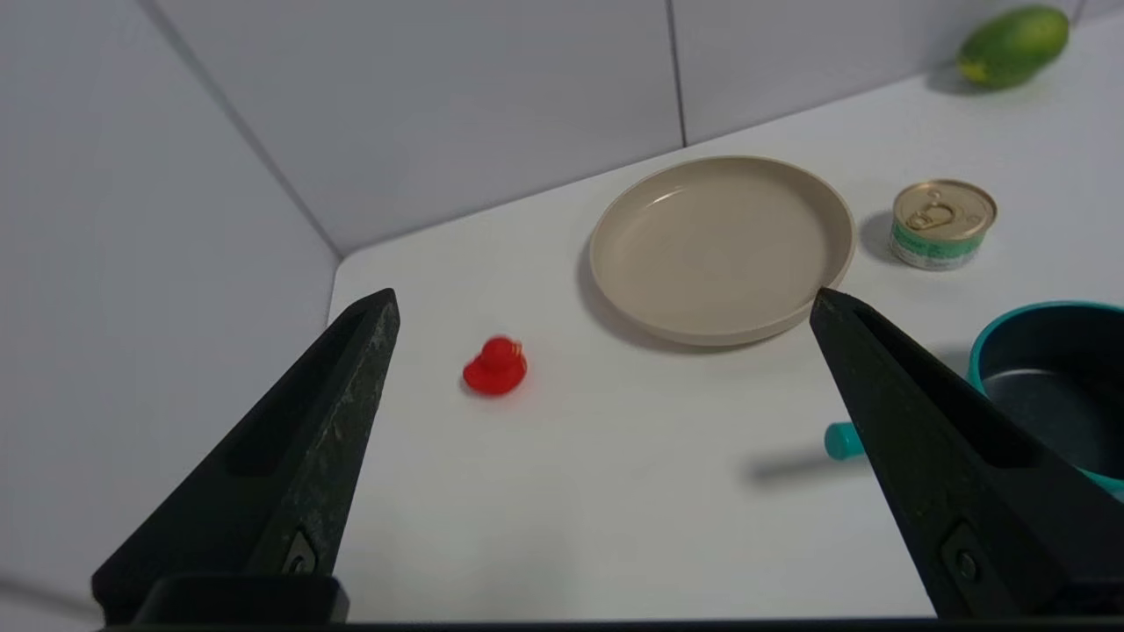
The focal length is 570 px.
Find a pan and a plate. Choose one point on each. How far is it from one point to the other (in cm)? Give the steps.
Pan: pixel (1055, 369), depth: about 34.9 cm
Plate: pixel (721, 246), depth: about 48.8 cm
Gap in the image plane: about 19.2 cm
Depth gap = 48.8 - 34.9 = 13.9 cm
Total distance = sqrt(gap in the image plane^2 + depth gap^2) = sqrt(19.2^2 + 13.9^2) = 23.7 cm
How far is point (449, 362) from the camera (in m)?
0.491
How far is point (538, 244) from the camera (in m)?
0.558
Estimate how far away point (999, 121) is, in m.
0.505
